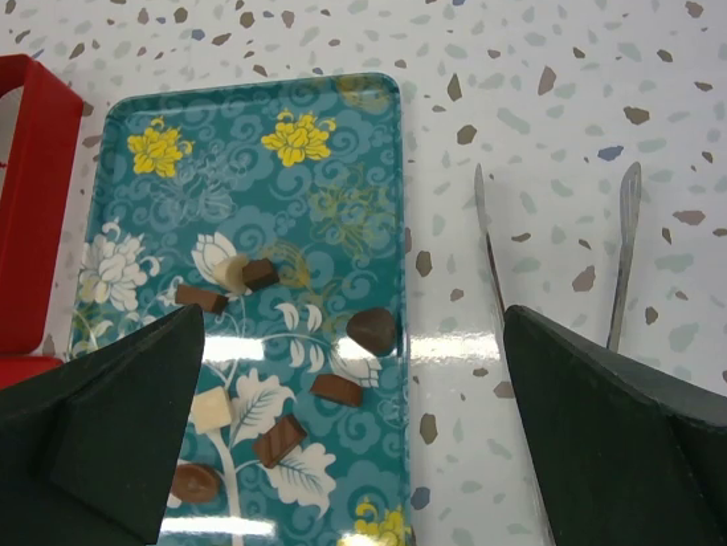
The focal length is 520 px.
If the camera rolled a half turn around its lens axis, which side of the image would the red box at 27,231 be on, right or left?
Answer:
right
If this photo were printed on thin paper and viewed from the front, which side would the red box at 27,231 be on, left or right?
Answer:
left
